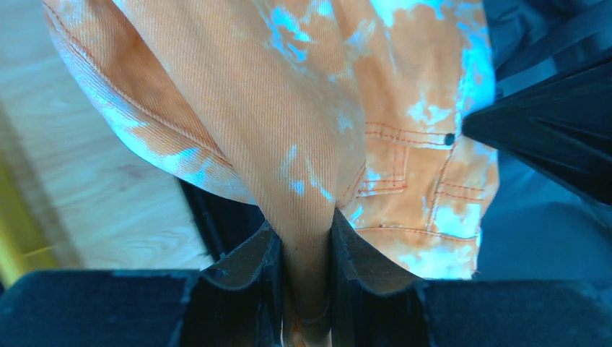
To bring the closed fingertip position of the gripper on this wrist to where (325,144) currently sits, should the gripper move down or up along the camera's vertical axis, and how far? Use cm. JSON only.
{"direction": "up", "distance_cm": 2.9}

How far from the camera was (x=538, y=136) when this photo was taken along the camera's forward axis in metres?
0.157

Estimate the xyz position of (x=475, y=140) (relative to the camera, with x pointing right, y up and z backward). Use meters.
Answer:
(0.097, 0.021, -0.183)

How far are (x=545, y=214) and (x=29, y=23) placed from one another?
578mm

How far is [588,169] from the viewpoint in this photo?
0.490ft

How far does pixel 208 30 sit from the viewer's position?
0.347 feet

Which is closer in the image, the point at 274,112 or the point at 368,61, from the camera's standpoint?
the point at 274,112

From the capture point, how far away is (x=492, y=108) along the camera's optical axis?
167 millimetres

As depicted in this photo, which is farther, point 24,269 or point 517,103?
point 24,269

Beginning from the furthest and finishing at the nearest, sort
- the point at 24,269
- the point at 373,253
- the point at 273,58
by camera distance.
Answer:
the point at 24,269, the point at 273,58, the point at 373,253

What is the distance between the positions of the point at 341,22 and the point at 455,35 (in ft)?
0.228

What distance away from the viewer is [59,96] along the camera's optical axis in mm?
315

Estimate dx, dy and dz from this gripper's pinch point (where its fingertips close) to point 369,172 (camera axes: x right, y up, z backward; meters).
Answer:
(0.033, 0.020, -0.022)

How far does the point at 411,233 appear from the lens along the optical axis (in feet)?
0.609

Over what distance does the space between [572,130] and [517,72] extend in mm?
217

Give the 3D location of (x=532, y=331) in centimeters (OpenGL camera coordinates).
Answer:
(2.2, -1.6, -3.1)

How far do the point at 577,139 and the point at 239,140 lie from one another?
0.510ft

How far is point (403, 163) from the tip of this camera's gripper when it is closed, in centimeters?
6.7

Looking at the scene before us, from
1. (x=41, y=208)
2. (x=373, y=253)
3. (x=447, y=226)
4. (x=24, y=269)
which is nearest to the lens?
(x=373, y=253)

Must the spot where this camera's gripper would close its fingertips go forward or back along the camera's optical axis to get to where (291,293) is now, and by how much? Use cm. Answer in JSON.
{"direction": "back", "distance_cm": 3.9}

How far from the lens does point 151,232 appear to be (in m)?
0.326

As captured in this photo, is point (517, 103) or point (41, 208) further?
point (41, 208)

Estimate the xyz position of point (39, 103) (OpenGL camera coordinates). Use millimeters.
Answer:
(-277, 75, -314)

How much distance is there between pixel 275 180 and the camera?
10.7 centimetres

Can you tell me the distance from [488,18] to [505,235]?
0.767ft

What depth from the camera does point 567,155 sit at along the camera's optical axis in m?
0.153

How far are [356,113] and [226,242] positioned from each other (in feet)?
0.467
